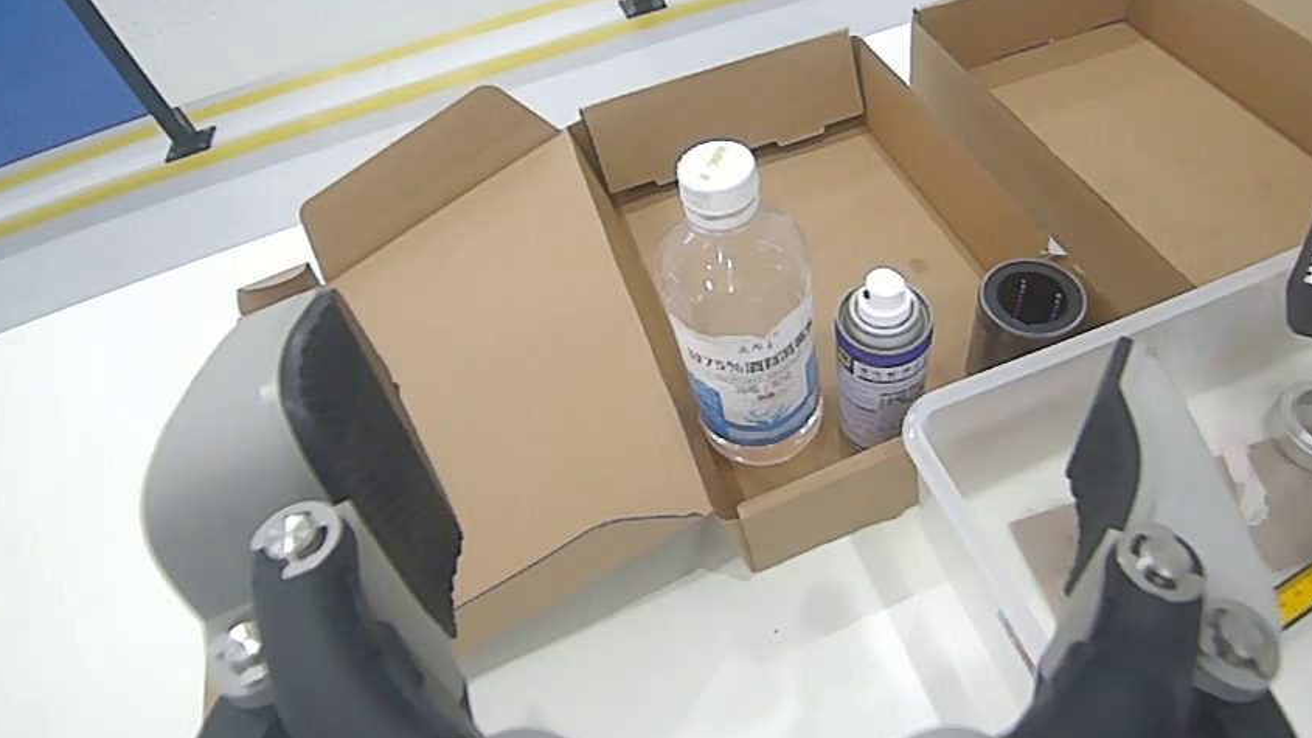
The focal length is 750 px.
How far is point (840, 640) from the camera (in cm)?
34.0
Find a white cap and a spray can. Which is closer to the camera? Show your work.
White cap: at (719, 176), depth: about 27.6 cm
Spray can: at (884, 330), depth: about 32.8 cm
Depths: 27.6 < 32.8
Closer: white cap
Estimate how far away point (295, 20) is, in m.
2.155
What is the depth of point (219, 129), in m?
2.242
